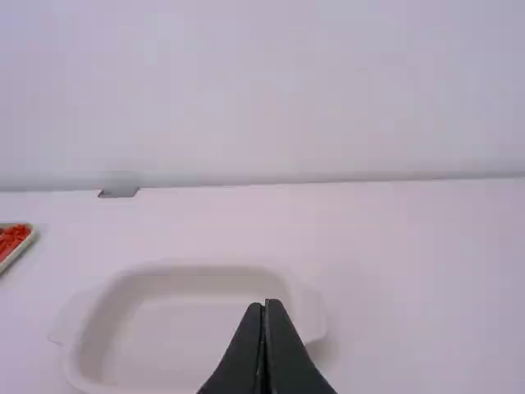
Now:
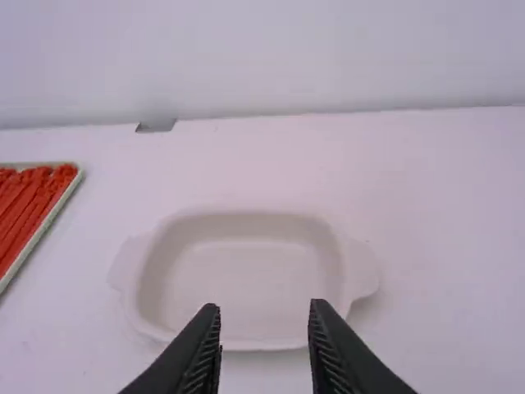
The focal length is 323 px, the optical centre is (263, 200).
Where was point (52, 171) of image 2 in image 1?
[2, 231]
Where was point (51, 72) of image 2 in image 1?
[18, 140]
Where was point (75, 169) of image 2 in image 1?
[28, 230]
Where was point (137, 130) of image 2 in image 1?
[99, 196]
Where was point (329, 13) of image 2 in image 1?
[279, 99]
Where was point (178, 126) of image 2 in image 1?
[141, 193]
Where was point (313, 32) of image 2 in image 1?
[267, 113]
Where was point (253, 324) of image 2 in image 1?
[202, 379]
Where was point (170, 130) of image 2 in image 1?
[132, 196]
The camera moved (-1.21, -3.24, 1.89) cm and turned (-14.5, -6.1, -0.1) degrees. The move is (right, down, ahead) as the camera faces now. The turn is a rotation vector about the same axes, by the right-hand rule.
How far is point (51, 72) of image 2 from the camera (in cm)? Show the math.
Match in image 1: (18, 140)
Lens distortion: small
With the camera's turn undone = (18, 140) rotated by (14.5, 6.1, 0.1) degrees = (52, 57)
Shift in y = 57 - 72 = -15 px
Pixels from centre = 57 - 200 = -143 px
Depth = (focal length * move down - pixels from centre * move ahead) / shift = (323 * (-3.24) - (-143) * 1.89) / (-15) = (-1046.52 - (-270.27)) / (-15) = -776.25 / (-15) = 51.8 cm
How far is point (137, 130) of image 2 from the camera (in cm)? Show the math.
Match in image 1: (99, 196)
Lens distortion: small
With the camera's turn undone = (99, 196) rotated by (14.5, 6.1, 0.1) degrees = (136, 114)
Shift in y = 114 - 130 = -16 px
Pixels from centre = 114 - 200 = -86 px
Depth = (focal length * move down - pixels from centre * move ahead) / shift = (323 * (-3.24) - (-86) * 1.89) / (-16) = (-1046.52 - (-162.54)) / (-16) = -883.98 / (-16) = 55.2 cm
